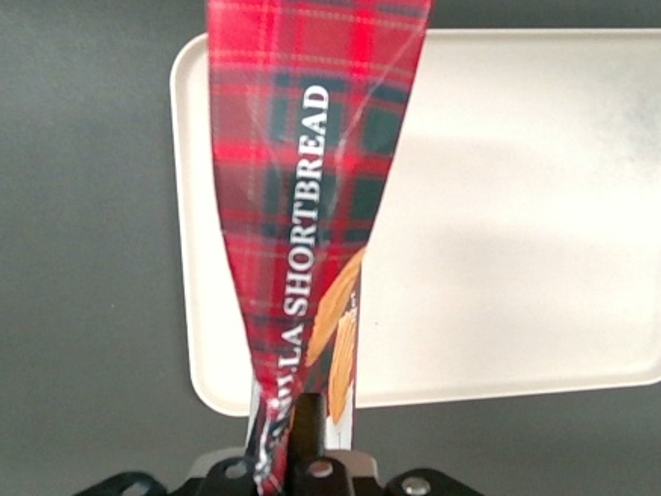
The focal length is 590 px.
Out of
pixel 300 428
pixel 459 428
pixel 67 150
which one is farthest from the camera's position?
pixel 459 428

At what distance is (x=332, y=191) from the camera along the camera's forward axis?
0.369ft

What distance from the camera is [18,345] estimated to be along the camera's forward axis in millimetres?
408

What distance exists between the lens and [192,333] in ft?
1.359

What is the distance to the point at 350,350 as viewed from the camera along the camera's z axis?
17.4 centimetres

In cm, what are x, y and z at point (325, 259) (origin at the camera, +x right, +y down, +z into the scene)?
(-0.1, 0.2, 11.5)

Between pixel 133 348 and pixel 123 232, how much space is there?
3.30 inches

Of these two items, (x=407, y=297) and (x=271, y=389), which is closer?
(x=271, y=389)

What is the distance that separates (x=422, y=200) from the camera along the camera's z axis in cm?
41.8

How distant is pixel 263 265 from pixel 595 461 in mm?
458

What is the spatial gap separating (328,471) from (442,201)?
0.322 metres

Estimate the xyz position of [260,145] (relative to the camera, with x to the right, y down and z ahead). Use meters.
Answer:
(-0.013, -0.019, 0.110)

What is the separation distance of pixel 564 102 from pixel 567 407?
0.773 ft

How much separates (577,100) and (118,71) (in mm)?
317

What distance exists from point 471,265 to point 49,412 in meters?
0.321

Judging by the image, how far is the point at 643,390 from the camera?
46.8 cm

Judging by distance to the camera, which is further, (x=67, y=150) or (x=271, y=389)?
(x=67, y=150)

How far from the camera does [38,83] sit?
37.6 cm

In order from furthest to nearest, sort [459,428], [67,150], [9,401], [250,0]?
[459,428] > [9,401] > [67,150] > [250,0]

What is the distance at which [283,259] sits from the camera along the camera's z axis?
0.374 feet

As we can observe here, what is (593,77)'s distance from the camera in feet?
1.356

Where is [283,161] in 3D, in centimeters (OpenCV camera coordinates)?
(-0.9, -1.6, 11.1)

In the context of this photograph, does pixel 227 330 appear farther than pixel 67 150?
Yes
